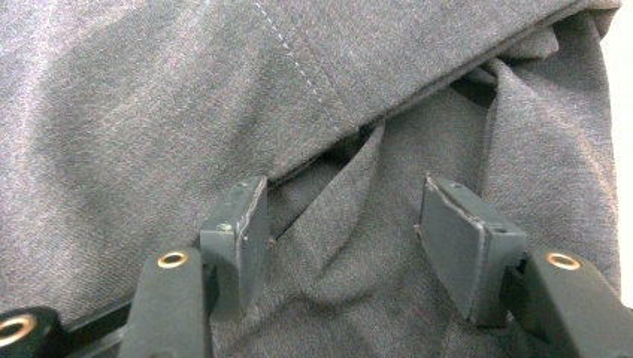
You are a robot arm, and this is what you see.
1. How far are the surface at column 551, row 61 and the surface at column 551, row 70 from each other?
0.2 inches
2. whats closer to the camera the surface at column 251, row 237 or the surface at column 551, row 70
(A) the surface at column 551, row 70 (B) the surface at column 251, row 237
(B) the surface at column 251, row 237
3. Guess how far the surface at column 94, row 133 is from the lens.
(A) 4.6 inches (B) 2.6 inches
(A) 4.6 inches
4. What's the depth to the surface at column 551, row 61?
(A) 5.9 inches (B) 2.9 inches (C) 1.4 inches
(A) 5.9 inches
